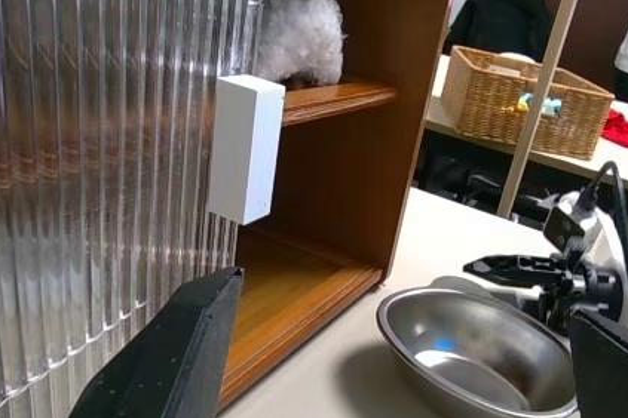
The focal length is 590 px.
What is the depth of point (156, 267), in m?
0.225
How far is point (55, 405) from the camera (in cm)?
20.0
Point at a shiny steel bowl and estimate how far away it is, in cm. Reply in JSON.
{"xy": [487, 366], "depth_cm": 42.2}
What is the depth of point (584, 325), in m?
0.105
